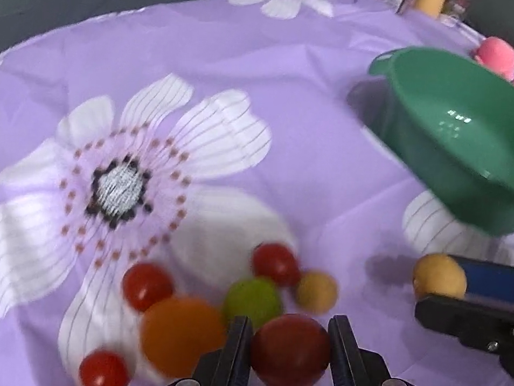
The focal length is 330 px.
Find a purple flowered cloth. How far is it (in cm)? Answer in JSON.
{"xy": [187, 96], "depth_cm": 24.2}
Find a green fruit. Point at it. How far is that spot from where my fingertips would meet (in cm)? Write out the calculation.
Where the fingertips would meet: at (293, 326), depth: about 13.1 cm
Green fruit: at (253, 301), depth: about 16.7 cm
Forward = object depth - fingertip depth = 16.7 - 13.1 = 3.6 cm
Right of the fingertips: about -2.0 cm
Down from the fingertips: about -0.3 cm
Straight-line distance = sqrt(forward^2 + right^2 + down^2) = sqrt(3.6^2 + (-2.0)^2 + (-0.3)^2) = 4.1 cm
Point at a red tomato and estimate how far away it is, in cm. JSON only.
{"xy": [291, 352], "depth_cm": 10.4}
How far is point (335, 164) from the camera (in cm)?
23.8
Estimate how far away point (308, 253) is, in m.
0.21
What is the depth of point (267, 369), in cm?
10.4
